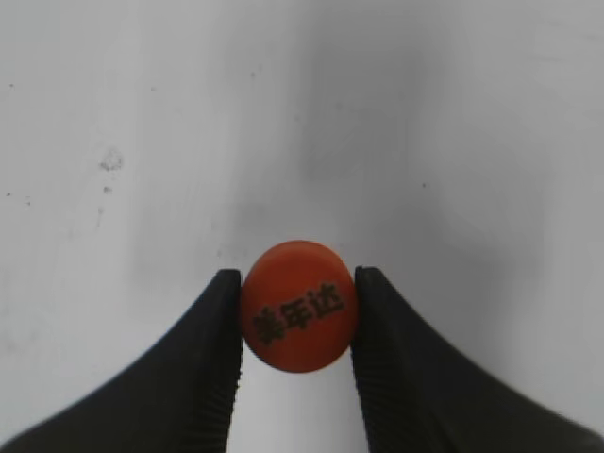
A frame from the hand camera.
What's the distance from my viewpoint to the spot at (412,23) in mm? Digits only.
=> 159
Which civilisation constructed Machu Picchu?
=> Machu Picchu was constructed by the Inca civilisation.
I'd like the distance from the camera to the desk seen at (142,112). I need it in mm. Digits only.
=> 160
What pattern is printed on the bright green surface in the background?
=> The surface is grey, not green, and has no printed pattern.
What depth does the camera see the cap seen at (297,320) at in mm? Digits only.
=> 106
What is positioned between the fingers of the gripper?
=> A round orange-red cap
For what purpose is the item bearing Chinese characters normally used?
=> Sealing a bottle
